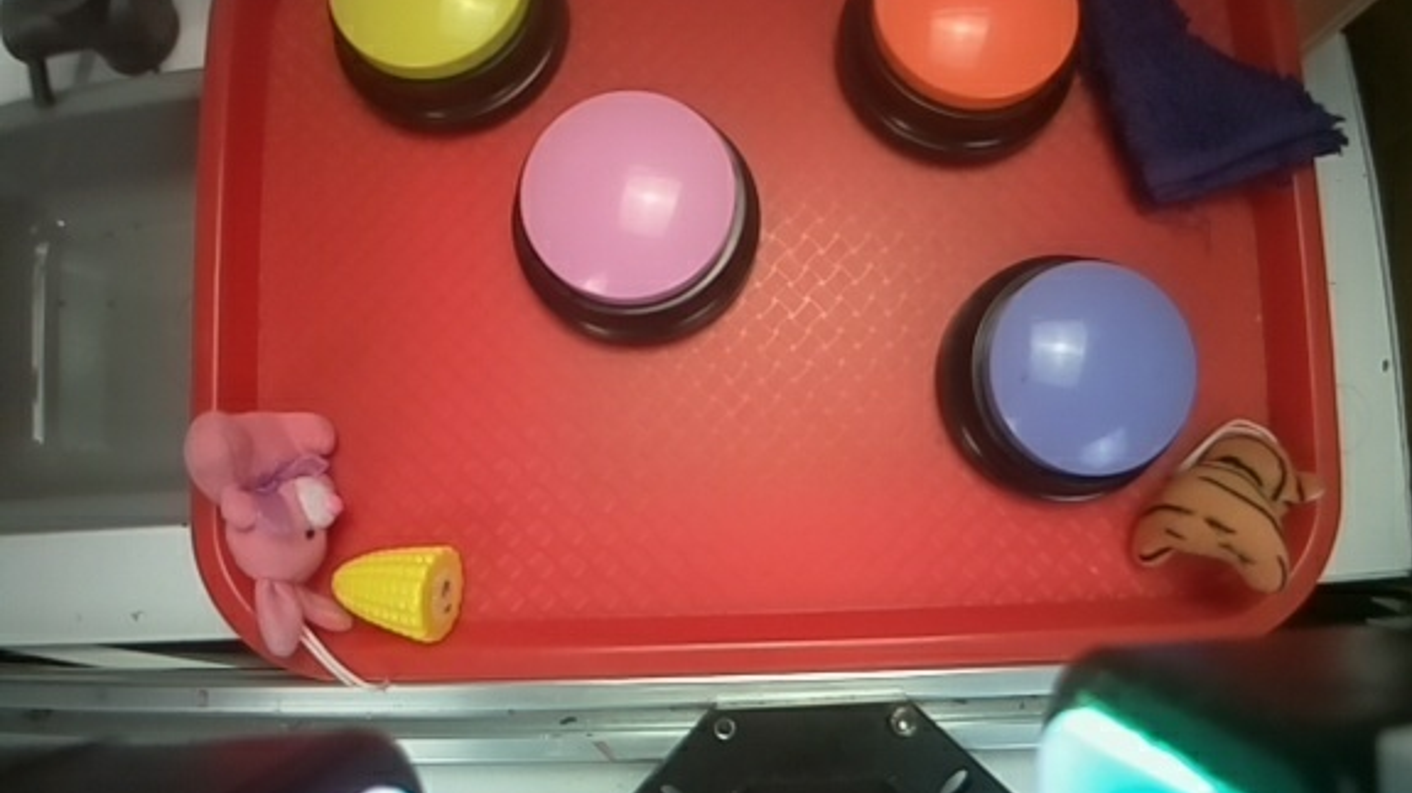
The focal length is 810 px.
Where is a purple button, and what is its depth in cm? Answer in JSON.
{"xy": [1081, 367], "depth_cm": 26.5}
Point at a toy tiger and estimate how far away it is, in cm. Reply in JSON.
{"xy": [1221, 509], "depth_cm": 26.6}
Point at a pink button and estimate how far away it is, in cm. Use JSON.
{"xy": [632, 202], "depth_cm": 26.4}
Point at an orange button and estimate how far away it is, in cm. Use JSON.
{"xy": [976, 13], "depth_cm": 26.6}
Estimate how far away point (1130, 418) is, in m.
0.265
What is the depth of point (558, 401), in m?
0.299
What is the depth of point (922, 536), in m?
0.300
